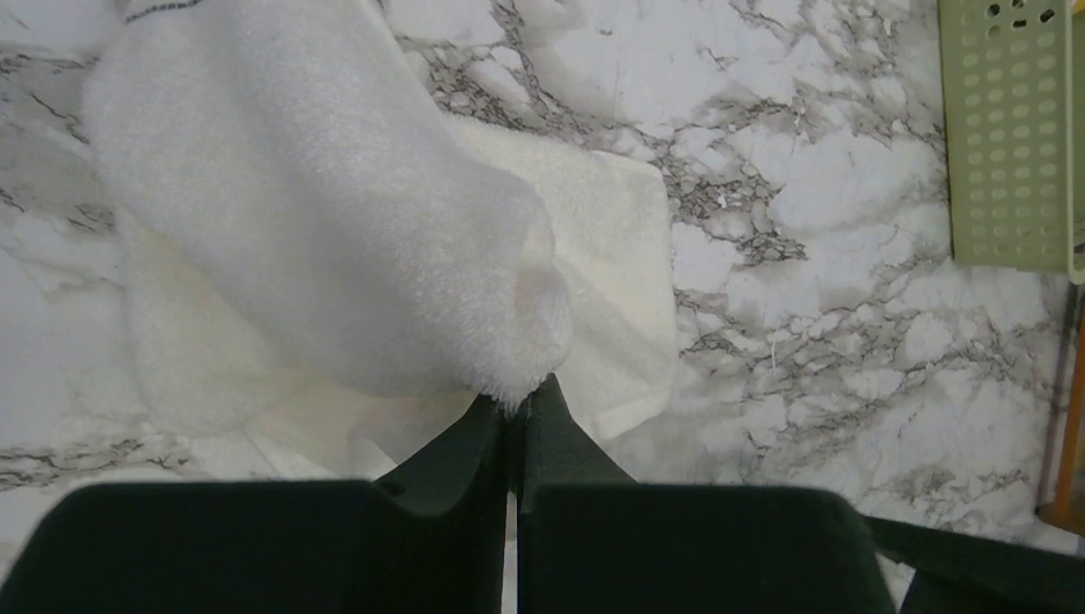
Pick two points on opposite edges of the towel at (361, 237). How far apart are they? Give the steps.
Actual span: about 26.2 cm
Edges: (120, 237), (668, 237)
Apparent span = 668 - 120 = 548 px
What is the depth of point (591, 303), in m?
0.303
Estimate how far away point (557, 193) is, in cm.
29.3
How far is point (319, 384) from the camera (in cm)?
26.1
